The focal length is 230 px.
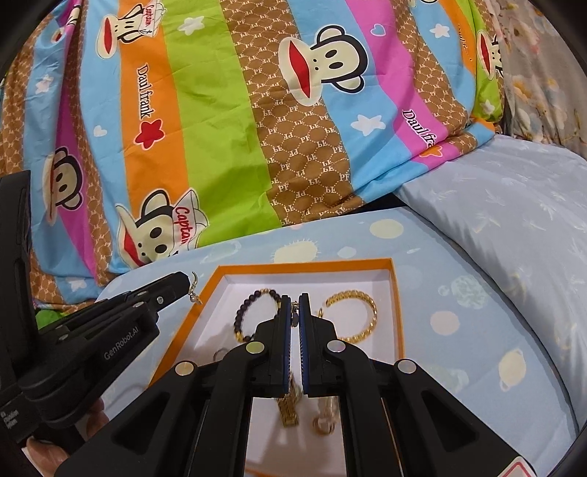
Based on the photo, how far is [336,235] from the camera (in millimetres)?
321

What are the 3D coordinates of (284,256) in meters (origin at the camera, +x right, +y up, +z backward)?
(-0.014, -0.013, -0.311)

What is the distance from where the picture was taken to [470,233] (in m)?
0.205

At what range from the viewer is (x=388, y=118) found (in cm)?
35.1

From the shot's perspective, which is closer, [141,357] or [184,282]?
[184,282]

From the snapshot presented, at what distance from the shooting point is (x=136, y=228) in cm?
35.7

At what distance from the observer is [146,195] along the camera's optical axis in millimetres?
354

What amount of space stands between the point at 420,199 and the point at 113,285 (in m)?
0.585

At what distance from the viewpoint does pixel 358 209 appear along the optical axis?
0.365m

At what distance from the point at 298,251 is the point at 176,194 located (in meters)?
0.249

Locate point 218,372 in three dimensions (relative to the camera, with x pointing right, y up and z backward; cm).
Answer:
(-2.5, -4.1, -6.3)

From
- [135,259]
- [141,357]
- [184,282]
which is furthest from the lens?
[135,259]

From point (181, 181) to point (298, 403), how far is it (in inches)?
15.20

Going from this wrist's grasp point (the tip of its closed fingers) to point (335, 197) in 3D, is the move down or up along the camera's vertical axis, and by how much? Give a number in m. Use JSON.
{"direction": "up", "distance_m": 0.117}

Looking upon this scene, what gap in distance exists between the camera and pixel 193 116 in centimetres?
35.8

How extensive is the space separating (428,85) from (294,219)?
1.515 feet

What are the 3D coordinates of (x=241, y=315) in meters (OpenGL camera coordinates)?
(-0.058, -0.074, -0.235)

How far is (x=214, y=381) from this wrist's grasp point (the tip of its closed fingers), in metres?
0.071

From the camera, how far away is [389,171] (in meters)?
0.353

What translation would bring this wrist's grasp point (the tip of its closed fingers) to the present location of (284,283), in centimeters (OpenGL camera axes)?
(-1.3, -0.6, -13.0)

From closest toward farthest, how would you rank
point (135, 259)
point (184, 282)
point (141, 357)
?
point (184, 282), point (141, 357), point (135, 259)

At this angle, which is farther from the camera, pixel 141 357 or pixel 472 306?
pixel 141 357

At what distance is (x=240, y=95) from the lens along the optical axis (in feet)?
1.167

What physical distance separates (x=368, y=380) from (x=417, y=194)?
1.026 ft

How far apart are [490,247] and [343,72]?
1.341 ft

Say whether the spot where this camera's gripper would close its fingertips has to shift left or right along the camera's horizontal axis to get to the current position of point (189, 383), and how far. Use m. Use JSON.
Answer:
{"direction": "left", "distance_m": 0.034}

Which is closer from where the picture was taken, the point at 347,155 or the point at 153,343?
the point at 153,343
